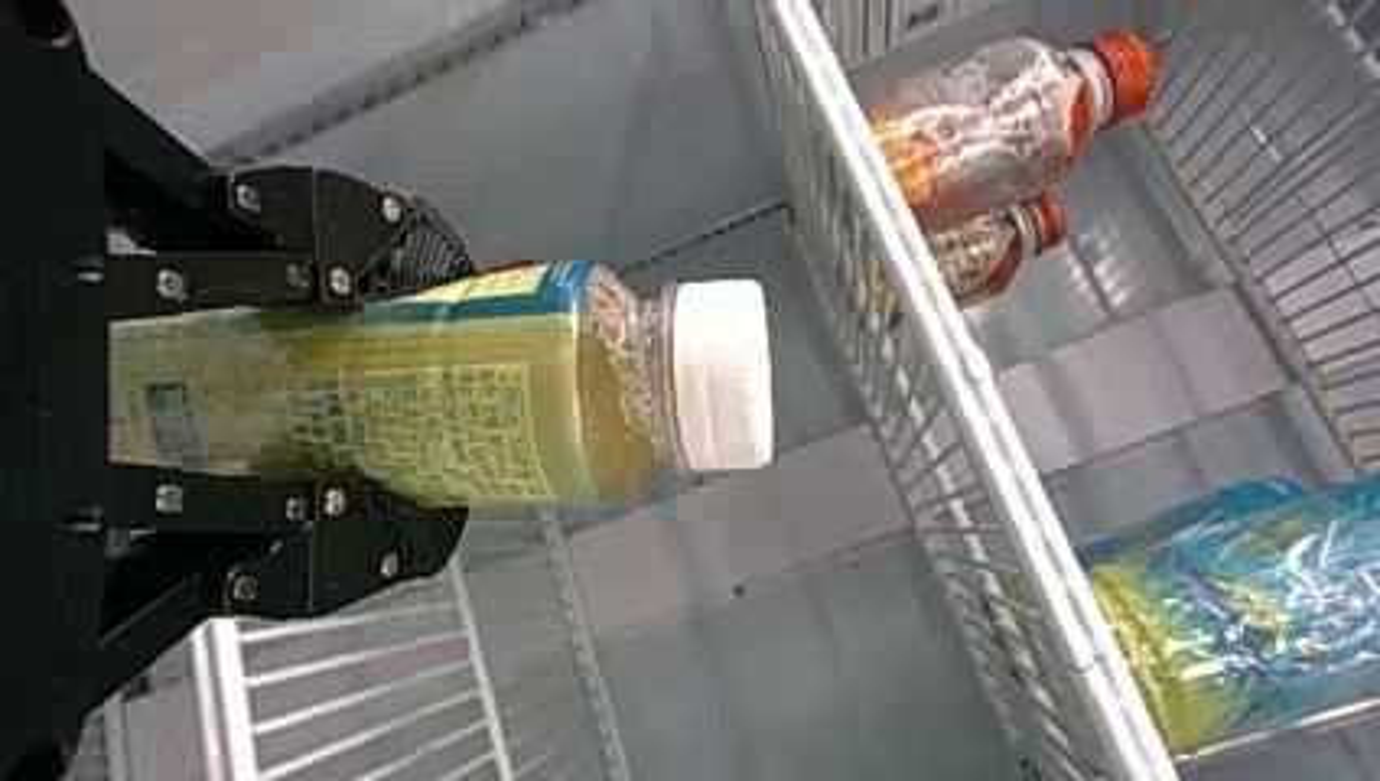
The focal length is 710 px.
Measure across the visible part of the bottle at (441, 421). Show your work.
Actual size ≈ 4.8 cm
Edges: (439, 286), (443, 504)
Size in pixels = √((443 − 439)² + (504 − 286)²) = 218 px
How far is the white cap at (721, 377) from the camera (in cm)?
15.0
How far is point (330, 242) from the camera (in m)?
0.133
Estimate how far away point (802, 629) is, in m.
0.545
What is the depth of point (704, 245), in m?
0.602
